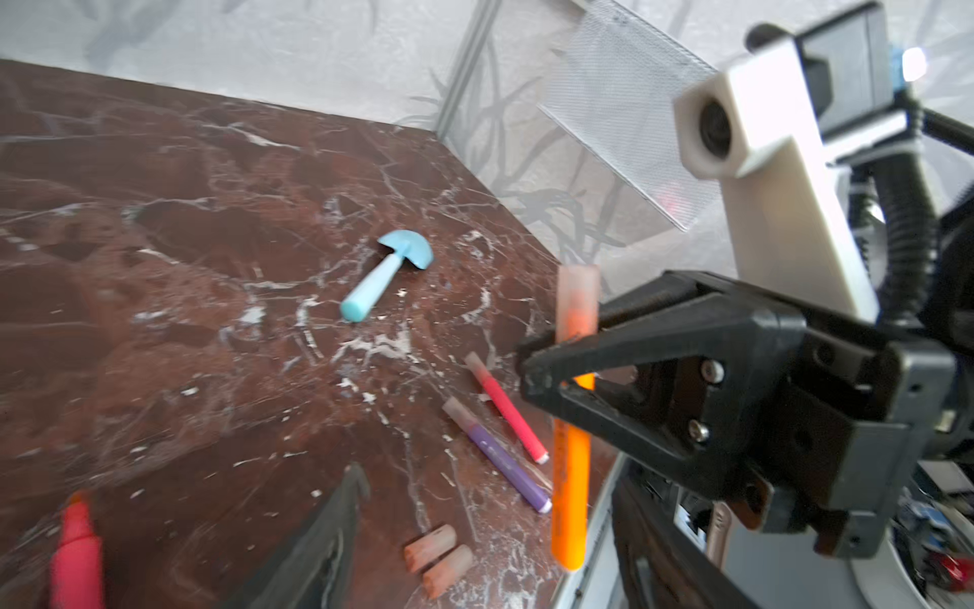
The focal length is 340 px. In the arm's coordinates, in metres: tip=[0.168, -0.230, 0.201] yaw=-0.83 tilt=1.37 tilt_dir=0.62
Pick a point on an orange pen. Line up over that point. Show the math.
Orange pen: pixel (569, 475)
Spot straight below the gripper: below the image
Offset right in the image ≈ 0.051 m
Offset up in the image ≈ 0.025 m
Image right, in the arm's axes = (cos(yaw), sin(yaw)) = (cos(-0.83), sin(-0.83)) = (0.675, -0.738)
Image up, in the arm's axes = (-sin(yaw), cos(yaw)) = (0.738, 0.675)
Move = offset right × image right + offset up × image up = 0.051 × (0.675, -0.738) + 0.025 × (0.738, 0.675) = (0.053, -0.021) m
Goal = tip + move = (0.168, -0.230) + (0.053, -0.021) = (0.221, -0.251) m
Distance to move = √(0.053² + (-0.021)²) = 0.057 m
Lined up before moving (within 0.02 m)? 0.057 ≥ 0.02, so no
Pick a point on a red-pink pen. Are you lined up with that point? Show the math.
Red-pink pen: pixel (509, 411)
Spot straight below the gripper: below the image
Offset right in the image ≈ 0.134 m
Offset up in the image ≈ 0.174 m
Image right, in the arm's axes = (cos(yaw), sin(yaw)) = (cos(-0.83), sin(-0.83)) = (0.675, -0.738)
Image up, in the arm's axes = (-sin(yaw), cos(yaw)) = (0.738, 0.675)
Move = offset right × image right + offset up × image up = 0.134 × (0.675, -0.738) + 0.174 × (0.738, 0.675) = (0.219, 0.019) m
Goal = tip + move = (0.168, -0.230) + (0.219, 0.019) = (0.387, -0.211) m
Distance to move = √(0.219² + 0.019²) = 0.220 m
Lined up (within 0.02 m)? 0.220 ≥ 0.02, so no
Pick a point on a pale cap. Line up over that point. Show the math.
Pale cap: pixel (577, 301)
Spot straight below the gripper: below the image
Offset right in the image ≈ 0.022 m
Offset up in the image ≈ 0.057 m
Image right, in the arm's axes = (cos(yaw), sin(yaw)) = (cos(-0.83), sin(-0.83)) = (0.675, -0.738)
Image up, in the arm's axes = (-sin(yaw), cos(yaw)) = (0.738, 0.675)
Move = offset right × image right + offset up × image up = 0.022 × (0.675, -0.738) + 0.057 × (0.738, 0.675) = (0.057, 0.022) m
Goal = tip + move = (0.168, -0.230) + (0.057, 0.022) = (0.225, -0.208) m
Distance to move = √(0.057² + 0.022²) = 0.061 m
Lined up before moving (within 0.02 m)? 0.061 ≥ 0.02, so no
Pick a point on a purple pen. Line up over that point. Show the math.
Purple pen: pixel (501, 458)
Spot straight below the gripper: below the image
Offset right in the image ≈ 0.122 m
Offset up in the image ≈ 0.123 m
Image right, in the arm's axes = (cos(yaw), sin(yaw)) = (cos(-0.83), sin(-0.83)) = (0.675, -0.738)
Image up, in the arm's axes = (-sin(yaw), cos(yaw)) = (0.738, 0.675)
Move = offset right × image right + offset up × image up = 0.122 × (0.675, -0.738) + 0.123 × (0.738, 0.675) = (0.173, -0.007) m
Goal = tip + move = (0.168, -0.230) + (0.173, -0.007) = (0.341, -0.237) m
Distance to move = √(0.173² + (-0.007)²) = 0.173 m
Lined up before moving (within 0.02 m)? 0.173 ≥ 0.02, so no
